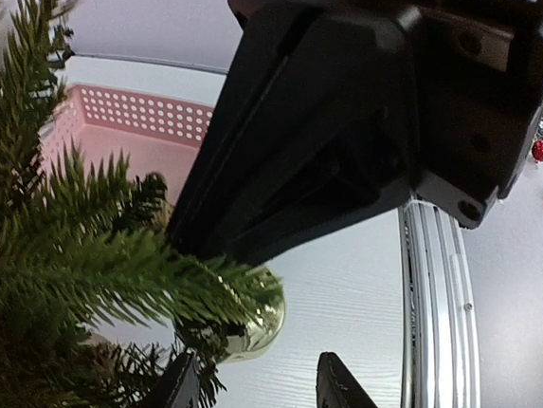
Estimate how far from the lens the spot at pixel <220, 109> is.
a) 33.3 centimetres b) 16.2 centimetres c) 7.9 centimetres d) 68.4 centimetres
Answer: c)
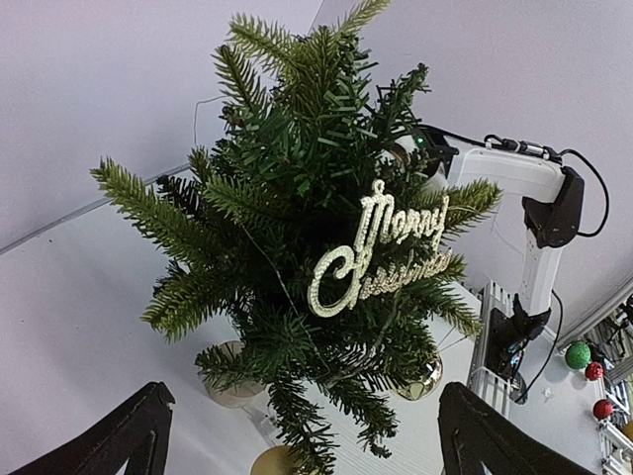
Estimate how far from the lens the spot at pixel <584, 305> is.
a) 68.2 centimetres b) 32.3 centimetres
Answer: a)
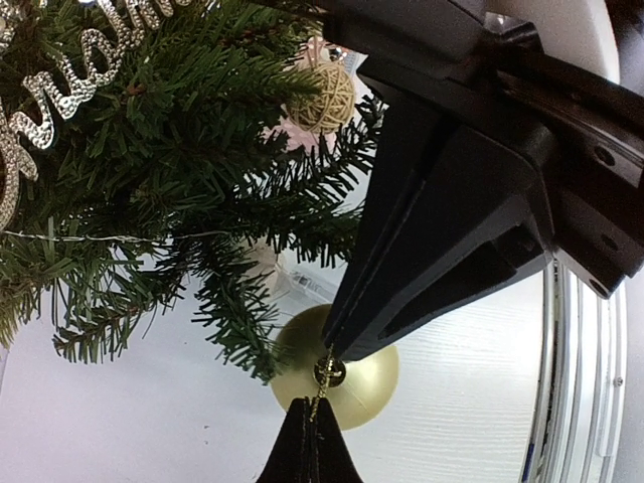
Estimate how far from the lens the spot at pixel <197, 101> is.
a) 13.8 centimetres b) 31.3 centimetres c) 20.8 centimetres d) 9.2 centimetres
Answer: d)
